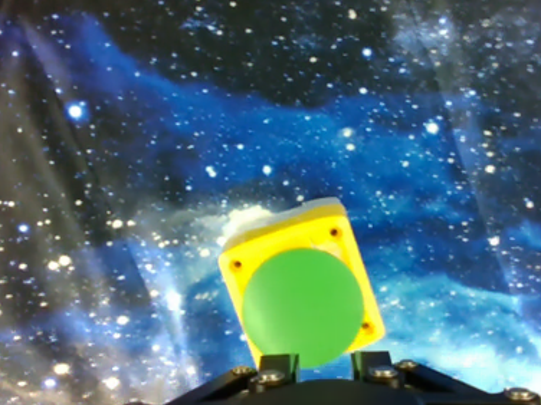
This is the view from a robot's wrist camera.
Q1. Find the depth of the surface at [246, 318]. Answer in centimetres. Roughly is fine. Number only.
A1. 32

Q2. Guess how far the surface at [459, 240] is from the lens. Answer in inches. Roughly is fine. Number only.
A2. 16

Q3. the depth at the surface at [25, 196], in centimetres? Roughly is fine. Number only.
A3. 40

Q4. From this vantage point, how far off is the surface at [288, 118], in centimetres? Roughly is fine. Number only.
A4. 39

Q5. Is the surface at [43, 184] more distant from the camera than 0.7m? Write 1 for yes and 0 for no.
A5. 0

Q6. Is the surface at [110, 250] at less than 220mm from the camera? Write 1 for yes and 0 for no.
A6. 0

